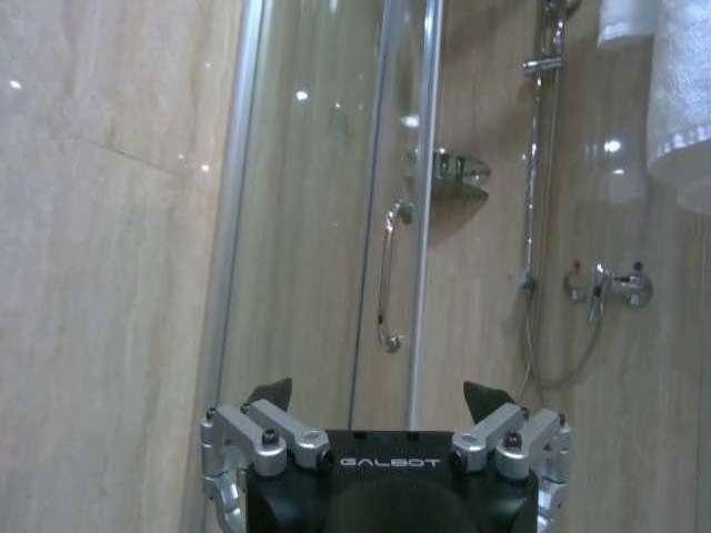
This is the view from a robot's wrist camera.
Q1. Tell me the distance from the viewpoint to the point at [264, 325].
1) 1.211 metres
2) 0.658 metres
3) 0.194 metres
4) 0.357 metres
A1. 2) 0.658 metres

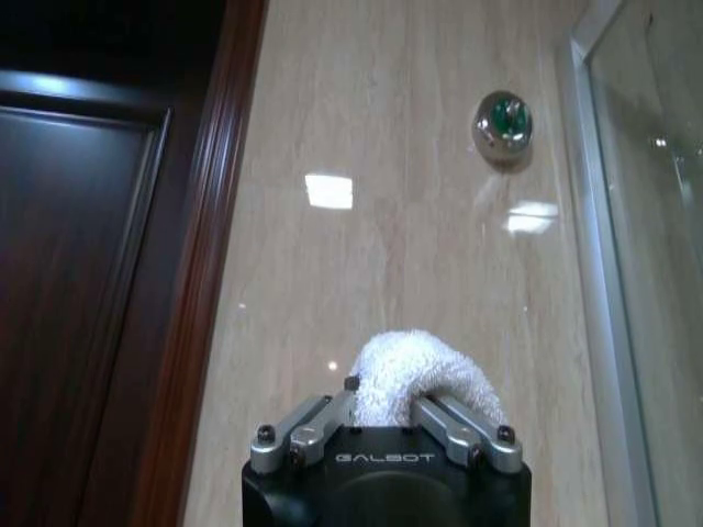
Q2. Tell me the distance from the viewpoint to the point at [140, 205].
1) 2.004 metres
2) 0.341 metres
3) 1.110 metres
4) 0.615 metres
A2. 4) 0.615 metres

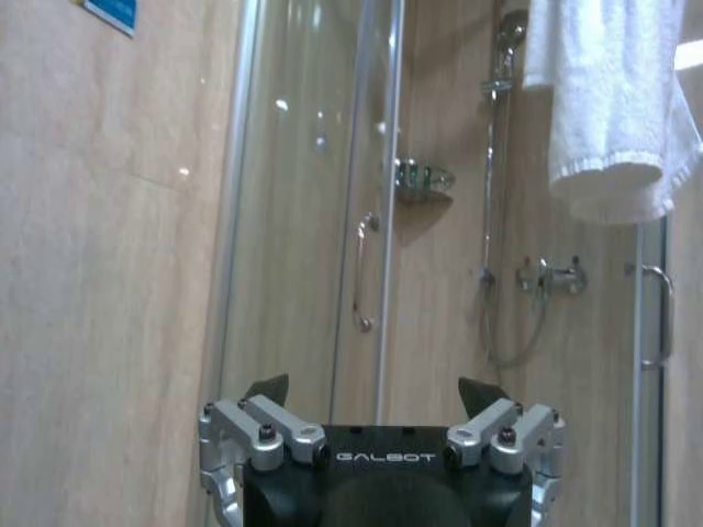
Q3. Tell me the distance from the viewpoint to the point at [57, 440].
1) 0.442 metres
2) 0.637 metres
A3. 2) 0.637 metres

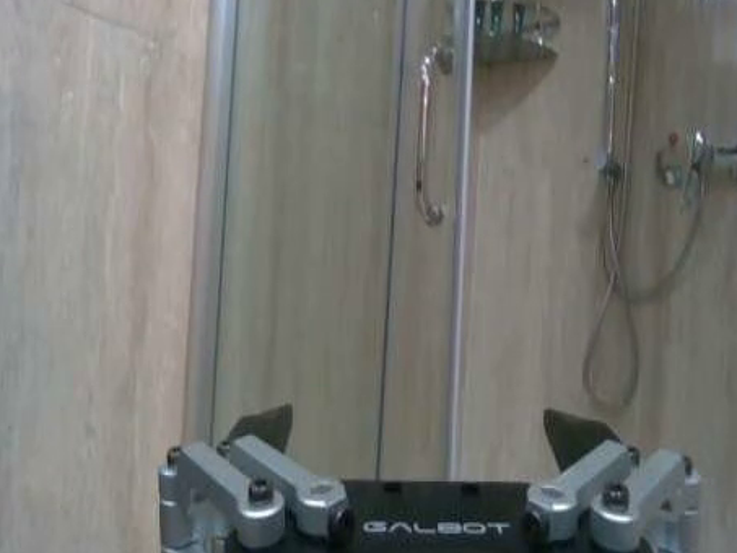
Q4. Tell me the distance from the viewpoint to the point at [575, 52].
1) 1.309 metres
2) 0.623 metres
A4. 1) 1.309 metres

